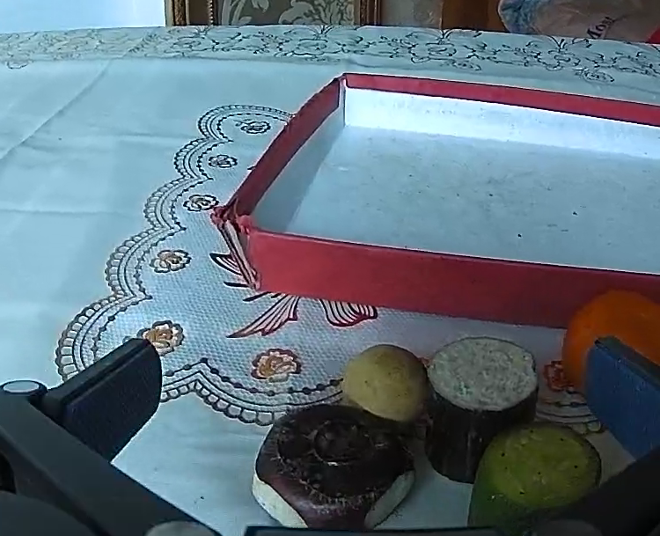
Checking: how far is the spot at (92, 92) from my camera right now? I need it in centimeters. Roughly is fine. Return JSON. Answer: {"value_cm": 47}
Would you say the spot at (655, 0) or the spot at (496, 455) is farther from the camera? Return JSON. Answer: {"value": "spot at (655, 0)"}
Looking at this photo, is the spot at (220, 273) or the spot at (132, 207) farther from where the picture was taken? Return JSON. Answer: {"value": "spot at (132, 207)"}
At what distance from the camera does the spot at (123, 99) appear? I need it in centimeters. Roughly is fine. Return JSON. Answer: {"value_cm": 46}
